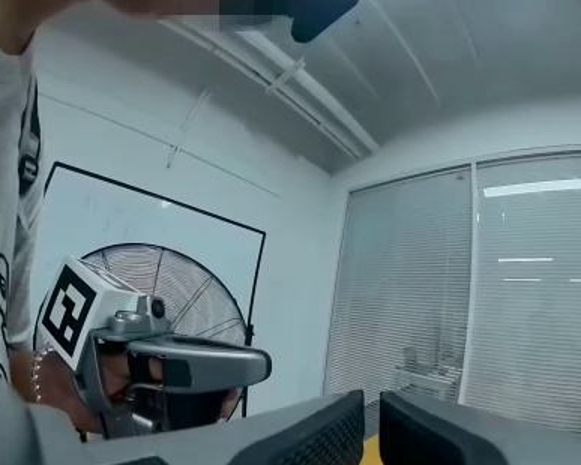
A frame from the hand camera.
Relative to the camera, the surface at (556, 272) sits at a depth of 2.2 ft.
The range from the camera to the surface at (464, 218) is 4.1 ft.
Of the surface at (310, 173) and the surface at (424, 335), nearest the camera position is the surface at (424, 335).
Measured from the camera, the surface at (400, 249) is 5.1 ft away.
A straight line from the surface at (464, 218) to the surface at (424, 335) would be 2.8 ft long.
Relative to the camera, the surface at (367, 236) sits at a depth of 6.1 ft.
